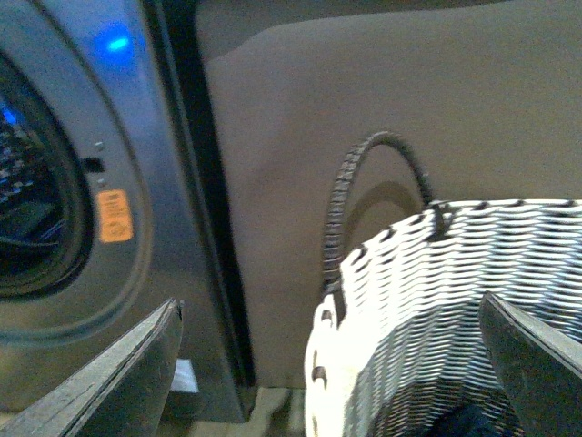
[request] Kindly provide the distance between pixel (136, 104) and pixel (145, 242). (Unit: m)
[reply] 0.155 meters
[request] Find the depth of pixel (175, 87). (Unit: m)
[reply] 0.319 meters
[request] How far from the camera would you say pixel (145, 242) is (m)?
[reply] 0.399 meters
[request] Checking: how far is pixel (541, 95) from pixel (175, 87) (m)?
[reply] 0.305 meters
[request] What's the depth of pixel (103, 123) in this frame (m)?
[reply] 0.324 meters
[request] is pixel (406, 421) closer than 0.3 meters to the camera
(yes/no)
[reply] no
